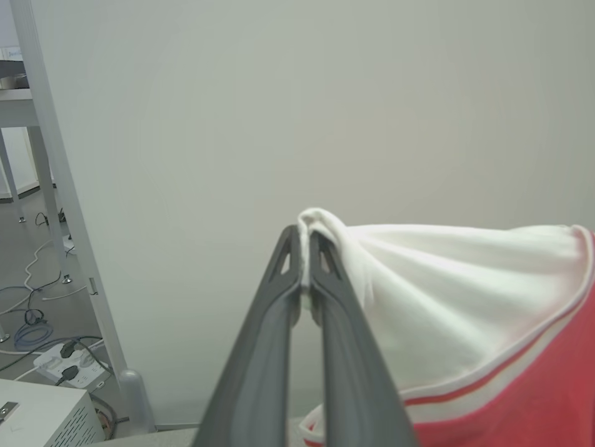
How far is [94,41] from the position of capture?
0.353m

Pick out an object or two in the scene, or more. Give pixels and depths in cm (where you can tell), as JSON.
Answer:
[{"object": "power strip", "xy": [59, 365], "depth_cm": 86.7}, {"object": "white sleeve", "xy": [457, 292]}, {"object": "plain wall", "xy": [330, 105], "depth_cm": 40.2}]

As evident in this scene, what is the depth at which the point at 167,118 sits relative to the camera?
0.396 metres

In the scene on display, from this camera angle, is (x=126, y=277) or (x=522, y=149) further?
(x=126, y=277)

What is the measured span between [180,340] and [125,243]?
206mm

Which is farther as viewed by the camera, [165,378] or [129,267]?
[165,378]

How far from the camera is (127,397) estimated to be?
593 millimetres

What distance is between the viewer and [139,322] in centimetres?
53.2

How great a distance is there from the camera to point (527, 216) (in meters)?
0.491

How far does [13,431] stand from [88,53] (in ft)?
2.269

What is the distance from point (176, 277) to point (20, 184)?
260.2cm

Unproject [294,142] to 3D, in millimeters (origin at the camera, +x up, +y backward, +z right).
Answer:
(113, -420, -5)

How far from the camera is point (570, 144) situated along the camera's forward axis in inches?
17.52

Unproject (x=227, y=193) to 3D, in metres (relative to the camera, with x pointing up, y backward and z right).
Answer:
(0.045, -0.445, -0.104)

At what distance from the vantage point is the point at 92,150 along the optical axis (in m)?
0.411

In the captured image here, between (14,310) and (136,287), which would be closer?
(136,287)

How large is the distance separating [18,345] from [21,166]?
191.8cm

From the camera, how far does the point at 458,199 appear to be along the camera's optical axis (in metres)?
0.471
